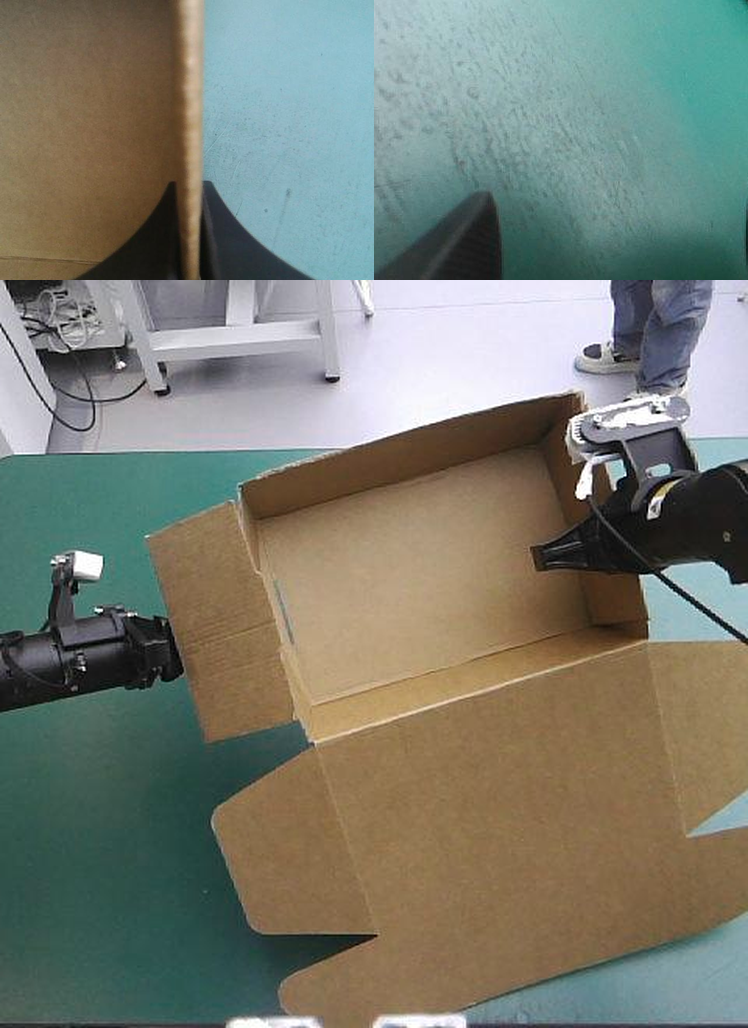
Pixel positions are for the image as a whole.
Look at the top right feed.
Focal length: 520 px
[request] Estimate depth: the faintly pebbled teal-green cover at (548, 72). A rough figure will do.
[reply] 43 cm
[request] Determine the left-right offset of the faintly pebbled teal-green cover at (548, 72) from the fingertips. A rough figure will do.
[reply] Left by 6 cm
